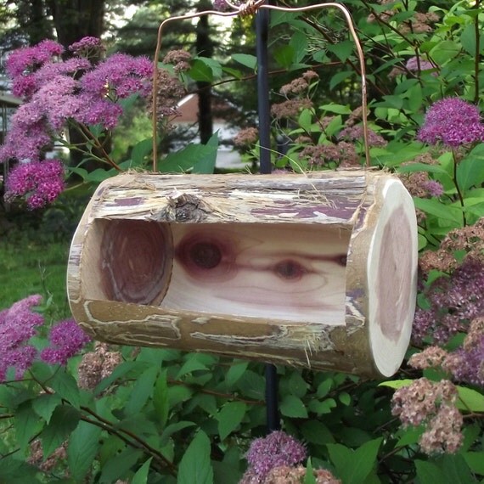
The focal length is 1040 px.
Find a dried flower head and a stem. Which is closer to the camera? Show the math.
Dried flower head: pixel (430, 413), depth ~ 67.9 cm
Stem: pixel (458, 188), depth ~ 88.6 cm
Depths: 67.9 < 88.6
Answer: dried flower head
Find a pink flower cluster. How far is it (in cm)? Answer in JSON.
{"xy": [273, 453], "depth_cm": 83.7}
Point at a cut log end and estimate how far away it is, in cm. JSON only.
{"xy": [392, 278], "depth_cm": 77.3}
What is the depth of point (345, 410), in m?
1.015
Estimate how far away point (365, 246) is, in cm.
71.7
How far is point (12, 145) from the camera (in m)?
0.957
